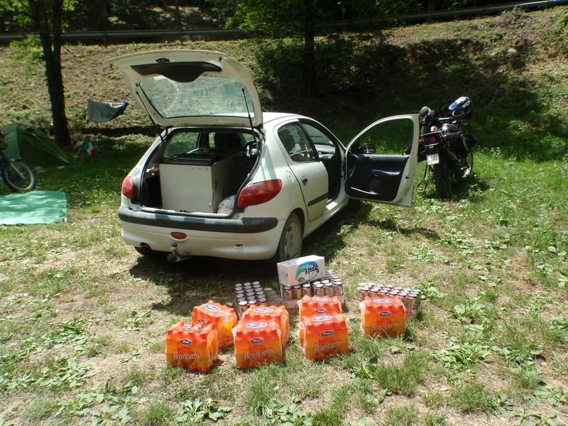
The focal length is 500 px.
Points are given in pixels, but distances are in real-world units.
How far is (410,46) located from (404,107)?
333 centimetres

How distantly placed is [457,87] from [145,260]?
449 inches

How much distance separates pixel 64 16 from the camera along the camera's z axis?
25297mm

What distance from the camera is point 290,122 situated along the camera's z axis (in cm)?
579

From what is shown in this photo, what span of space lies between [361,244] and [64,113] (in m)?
9.56

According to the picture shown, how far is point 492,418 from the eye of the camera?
3.00 meters

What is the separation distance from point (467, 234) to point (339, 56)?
10060 millimetres

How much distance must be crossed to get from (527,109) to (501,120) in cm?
79

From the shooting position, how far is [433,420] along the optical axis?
2943mm

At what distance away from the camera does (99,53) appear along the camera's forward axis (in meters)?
18.2

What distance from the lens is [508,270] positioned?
16.9 feet

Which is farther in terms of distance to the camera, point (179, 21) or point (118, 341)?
point (179, 21)

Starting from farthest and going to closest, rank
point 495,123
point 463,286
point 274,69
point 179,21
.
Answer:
point 179,21
point 274,69
point 495,123
point 463,286

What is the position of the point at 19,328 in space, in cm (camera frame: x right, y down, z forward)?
(-225, 98, 427)

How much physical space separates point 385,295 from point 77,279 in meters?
3.22

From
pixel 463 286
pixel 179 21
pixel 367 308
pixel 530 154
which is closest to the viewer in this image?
pixel 367 308

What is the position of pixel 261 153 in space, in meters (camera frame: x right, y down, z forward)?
(-0.22, -0.59, 5.02)

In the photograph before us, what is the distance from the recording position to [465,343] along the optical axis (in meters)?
3.76

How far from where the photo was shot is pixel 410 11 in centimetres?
1980

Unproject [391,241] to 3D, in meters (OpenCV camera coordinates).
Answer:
(1.30, 0.35, 6.08)

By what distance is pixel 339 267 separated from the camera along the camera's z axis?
5.43 m

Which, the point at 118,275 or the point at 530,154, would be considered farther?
the point at 530,154
